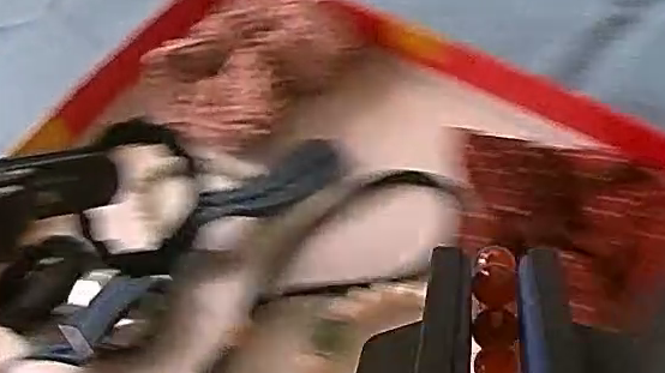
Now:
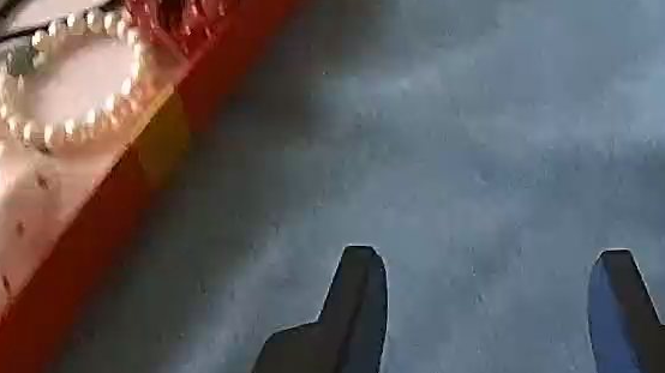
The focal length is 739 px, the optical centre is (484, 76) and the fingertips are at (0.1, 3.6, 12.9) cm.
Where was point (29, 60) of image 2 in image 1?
[336, 333]
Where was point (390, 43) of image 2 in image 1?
out of view
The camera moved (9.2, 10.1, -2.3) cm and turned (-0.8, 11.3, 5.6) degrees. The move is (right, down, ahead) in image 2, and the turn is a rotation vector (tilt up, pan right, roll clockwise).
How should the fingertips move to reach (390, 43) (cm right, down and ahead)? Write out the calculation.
Match in image 1: out of view, so can't triangulate
Depth ≈ 27.4 cm
Right of the camera = (x - centre x) × depth / focal length = (390 - 484) × 27.4 / 739 = -3.5 cm
Down from the camera = (y - centre y) × depth / focal length = (43 - 76) × 27.4 / 739 = -1.2 cm
Offset = (right, down, depth) - fingertips = (-3.5, -1.2, 27.4) - (0.1, 3.6, 12.9) = (-3.6, -4.8, 14.5) cm
Between the fingers? no
